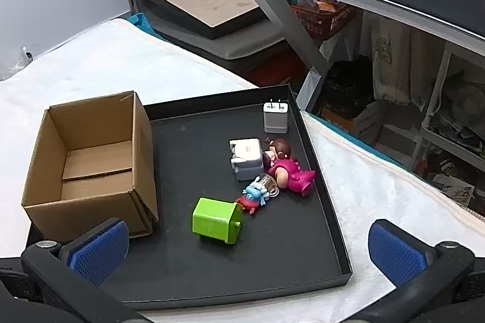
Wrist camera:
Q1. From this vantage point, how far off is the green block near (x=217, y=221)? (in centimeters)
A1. 43.1 centimeters

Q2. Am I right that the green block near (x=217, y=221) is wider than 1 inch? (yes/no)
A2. Yes

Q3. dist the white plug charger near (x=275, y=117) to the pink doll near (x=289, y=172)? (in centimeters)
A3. 10.6 centimeters

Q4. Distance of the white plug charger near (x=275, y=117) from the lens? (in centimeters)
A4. 57.2 centimeters

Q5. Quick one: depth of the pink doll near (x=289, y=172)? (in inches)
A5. 19.7 inches

